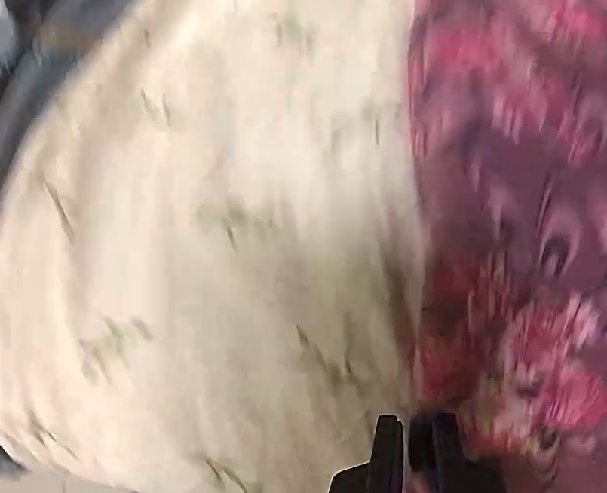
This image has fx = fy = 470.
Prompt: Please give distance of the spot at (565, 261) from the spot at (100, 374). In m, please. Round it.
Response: Approx. 0.13 metres.

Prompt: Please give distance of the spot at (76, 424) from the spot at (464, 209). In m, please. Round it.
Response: Approx. 0.12 metres.

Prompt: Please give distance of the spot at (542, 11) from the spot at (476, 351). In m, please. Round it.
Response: Approx. 0.11 metres.

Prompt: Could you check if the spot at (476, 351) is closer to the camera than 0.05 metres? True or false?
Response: False.

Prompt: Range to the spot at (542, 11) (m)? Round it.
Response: Approx. 0.12 metres.

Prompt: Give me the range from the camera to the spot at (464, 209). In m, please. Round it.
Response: Approx. 0.12 metres.

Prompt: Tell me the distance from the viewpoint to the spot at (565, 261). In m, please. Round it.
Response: Approx. 0.11 metres.

